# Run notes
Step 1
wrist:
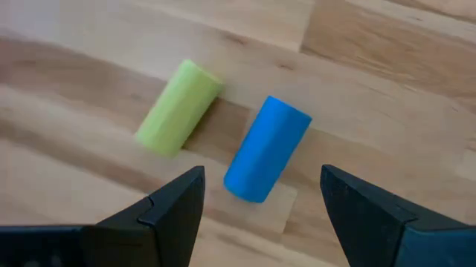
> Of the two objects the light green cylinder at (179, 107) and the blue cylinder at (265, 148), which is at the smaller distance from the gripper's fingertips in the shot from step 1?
The blue cylinder
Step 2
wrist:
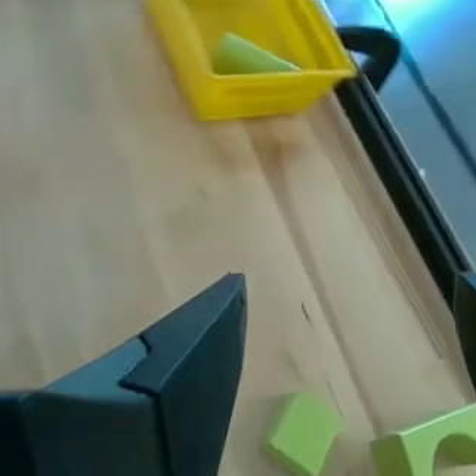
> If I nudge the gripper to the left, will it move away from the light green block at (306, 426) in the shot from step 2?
No
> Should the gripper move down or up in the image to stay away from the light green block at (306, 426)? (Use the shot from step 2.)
Up
